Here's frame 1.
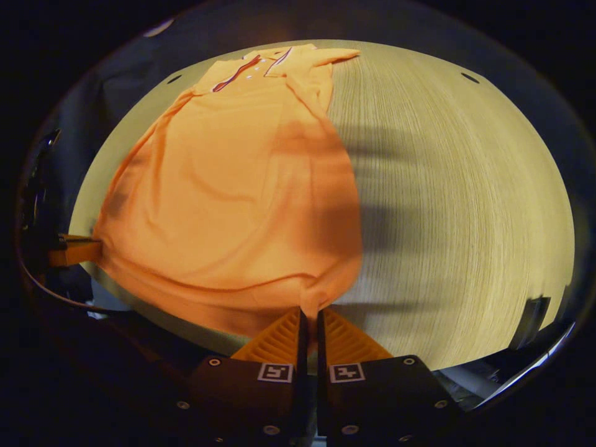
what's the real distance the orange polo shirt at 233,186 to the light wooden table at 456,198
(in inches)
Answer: It's about 7.8 in.
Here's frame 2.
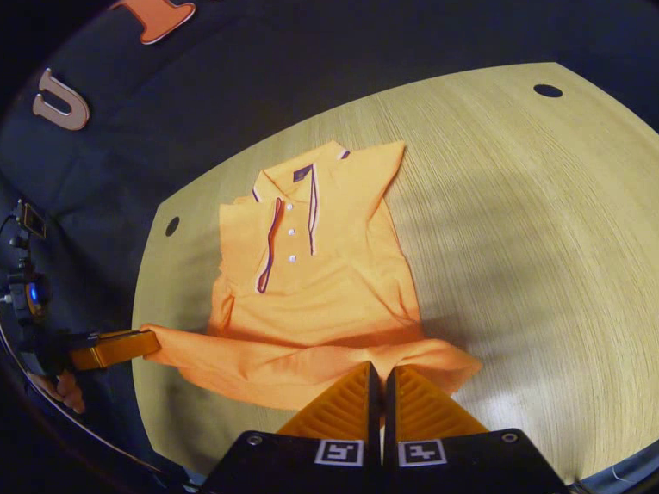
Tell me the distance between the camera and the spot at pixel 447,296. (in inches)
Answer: 9.1 in or so.
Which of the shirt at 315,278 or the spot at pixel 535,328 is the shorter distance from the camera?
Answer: The closer one is the spot at pixel 535,328.
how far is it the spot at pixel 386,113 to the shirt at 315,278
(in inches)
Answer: They're about 12.9 in apart.
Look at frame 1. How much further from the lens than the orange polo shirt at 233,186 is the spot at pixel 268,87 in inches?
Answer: 1.6 in.
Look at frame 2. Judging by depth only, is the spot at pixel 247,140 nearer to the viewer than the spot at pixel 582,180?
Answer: nope
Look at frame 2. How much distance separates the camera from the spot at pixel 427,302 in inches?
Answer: Its depth is about 9.4 in.
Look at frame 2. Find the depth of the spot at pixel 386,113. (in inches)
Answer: Approximately 15.9 in.
